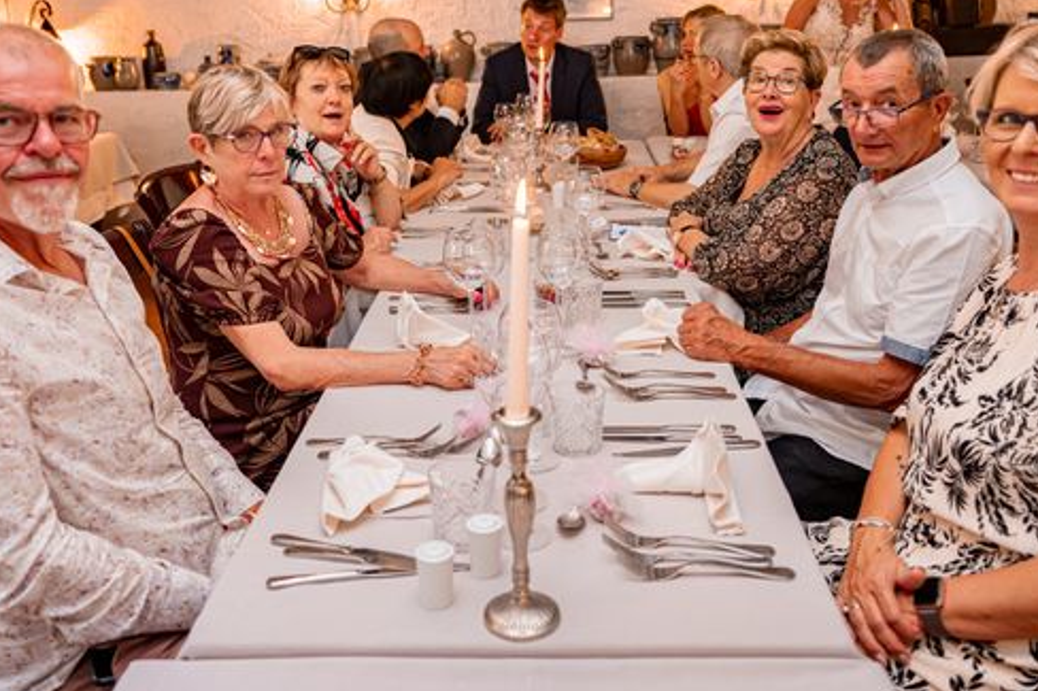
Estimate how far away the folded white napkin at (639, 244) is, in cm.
278.5
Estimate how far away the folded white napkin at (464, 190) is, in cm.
377.5
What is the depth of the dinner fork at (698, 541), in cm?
123.5
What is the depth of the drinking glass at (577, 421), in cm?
147.7
